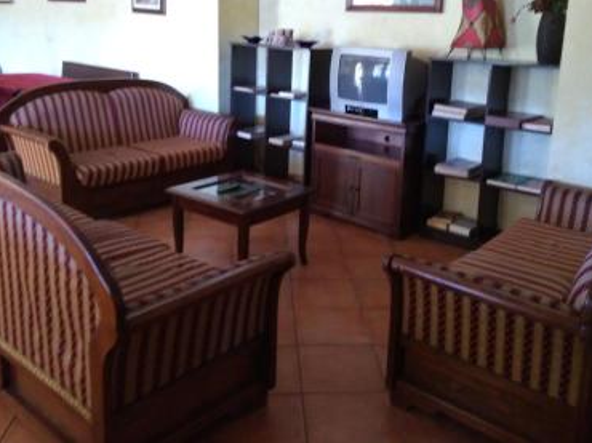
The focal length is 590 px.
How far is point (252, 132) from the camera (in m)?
4.914
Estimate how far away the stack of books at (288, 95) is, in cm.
470.7
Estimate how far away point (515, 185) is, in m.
3.637
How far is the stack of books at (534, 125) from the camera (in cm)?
346.3
